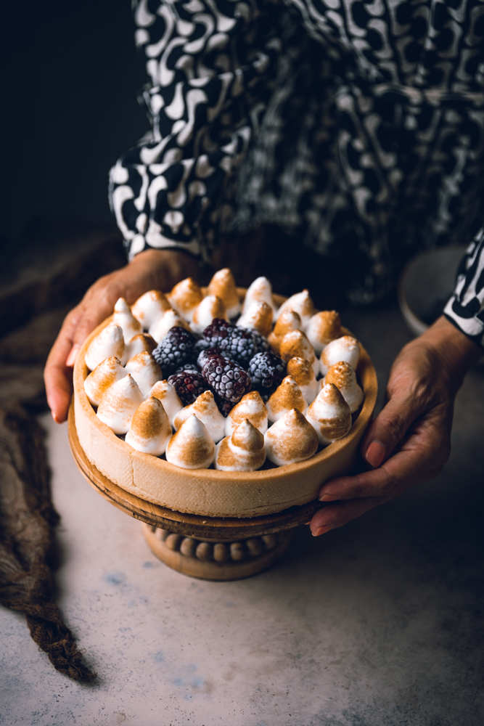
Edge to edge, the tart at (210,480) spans 19cm.
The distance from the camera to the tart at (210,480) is 54cm.
